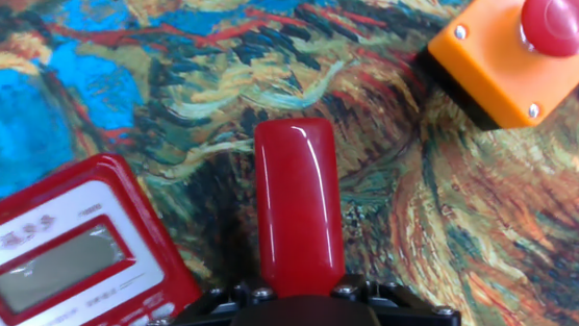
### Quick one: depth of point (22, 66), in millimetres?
Approx. 305 millimetres

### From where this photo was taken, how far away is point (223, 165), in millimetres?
Approx. 306 millimetres

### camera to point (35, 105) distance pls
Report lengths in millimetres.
Approx. 305 millimetres

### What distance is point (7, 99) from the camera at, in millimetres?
Approx. 304 millimetres

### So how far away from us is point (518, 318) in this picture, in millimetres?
Approx. 315 millimetres

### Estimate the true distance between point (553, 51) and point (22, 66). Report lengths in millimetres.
Approx. 309 millimetres

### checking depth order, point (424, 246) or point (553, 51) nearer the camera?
Point (553, 51)

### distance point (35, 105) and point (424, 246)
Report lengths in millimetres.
Approx. 267 millimetres

